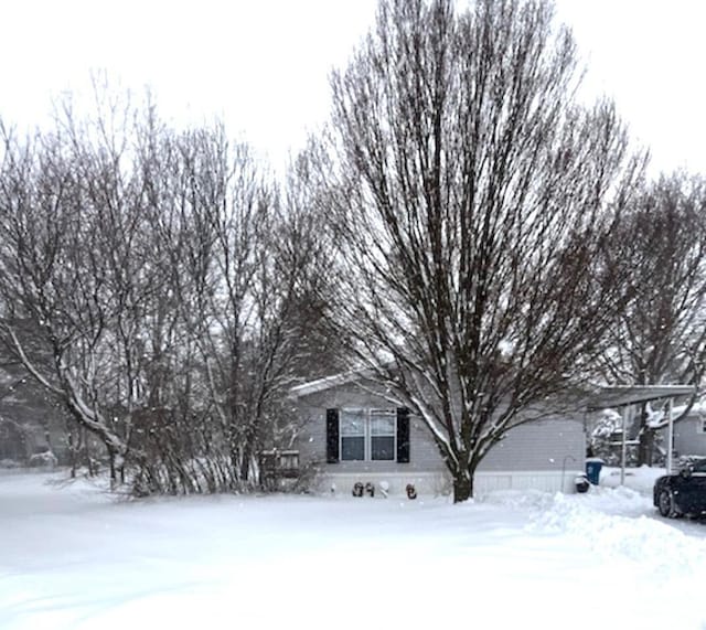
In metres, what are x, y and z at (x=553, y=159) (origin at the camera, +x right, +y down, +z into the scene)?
(3.49, -2.71, 13.32)

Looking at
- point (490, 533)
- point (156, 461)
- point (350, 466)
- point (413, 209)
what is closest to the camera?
point (490, 533)

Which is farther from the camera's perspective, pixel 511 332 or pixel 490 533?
pixel 511 332

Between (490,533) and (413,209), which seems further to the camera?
(413,209)

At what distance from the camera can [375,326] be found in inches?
549

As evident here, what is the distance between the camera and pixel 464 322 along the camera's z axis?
13.6 m

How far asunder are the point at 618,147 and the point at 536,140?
4.81ft

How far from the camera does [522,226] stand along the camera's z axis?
13305 mm

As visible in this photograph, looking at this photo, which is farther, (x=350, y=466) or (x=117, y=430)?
(x=350, y=466)

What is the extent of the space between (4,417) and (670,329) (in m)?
28.3

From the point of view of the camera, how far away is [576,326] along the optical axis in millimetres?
13141

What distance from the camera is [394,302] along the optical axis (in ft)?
45.9

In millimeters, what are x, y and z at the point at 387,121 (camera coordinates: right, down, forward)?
(619, -3440, 13609)

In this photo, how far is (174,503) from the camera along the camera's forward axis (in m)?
14.8

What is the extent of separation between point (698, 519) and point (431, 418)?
5.71 m

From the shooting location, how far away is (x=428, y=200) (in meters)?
13.3

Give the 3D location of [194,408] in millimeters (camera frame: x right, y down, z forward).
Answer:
(-3501, 2074, 16891)

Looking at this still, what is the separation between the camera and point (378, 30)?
45.0 feet

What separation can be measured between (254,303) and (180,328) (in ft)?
5.92

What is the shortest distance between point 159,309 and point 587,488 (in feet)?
39.9

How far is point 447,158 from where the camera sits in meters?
13.3

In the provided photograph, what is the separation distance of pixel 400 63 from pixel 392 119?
38.9 inches

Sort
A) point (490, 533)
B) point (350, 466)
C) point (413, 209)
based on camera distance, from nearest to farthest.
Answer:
point (490, 533) < point (413, 209) < point (350, 466)
